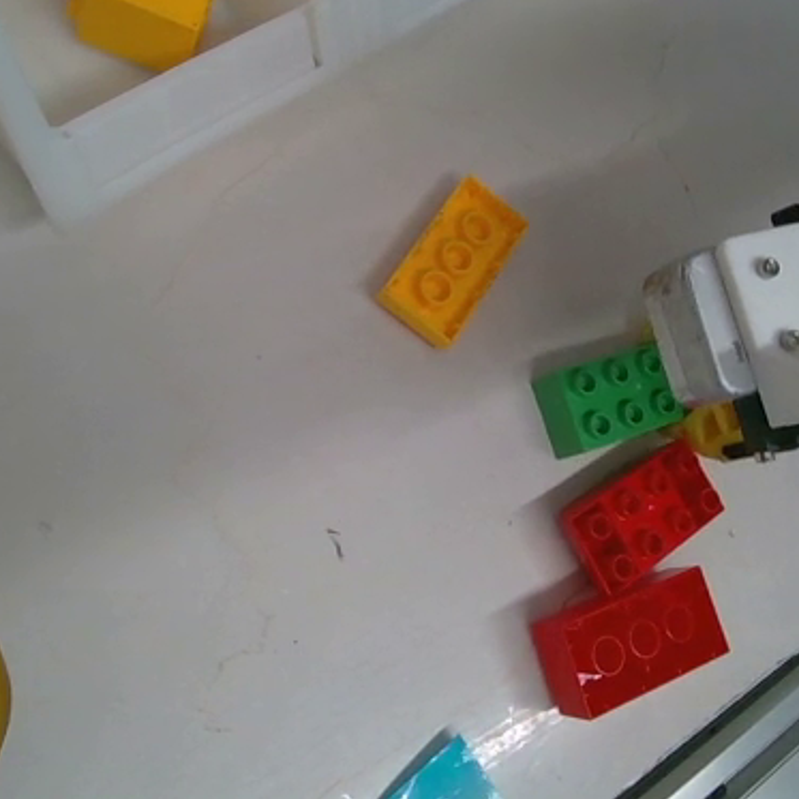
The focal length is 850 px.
Rotating the picture 90 degrees counterclockwise, which would sit farther left, the red lego at column 607, row 650 or the yellow brick at column 435, row 290? Answer: the yellow brick
If the image were spun half a turn in its own plane, would the yellow brick at column 435, row 290 lie to the right or left of the green brick at column 611, row 401? Answer: right
If one person said the red lego at column 607, row 650 is left of the yellow brick at column 435, row 290 and another said the yellow brick at column 435, row 290 is left of the red lego at column 607, row 650, which claim would be right, the second claim or the first claim? Answer: the second claim
To keep clear of the green brick at column 611, row 401, should the operator jog the gripper to the right or left, as seen in the camera image? Answer: left
Suppose the gripper picks items starting from the bottom of the frame and working up. Which of the green brick at column 611, row 401 or the red lego at column 607, row 650 does it pick second? Answer: the green brick
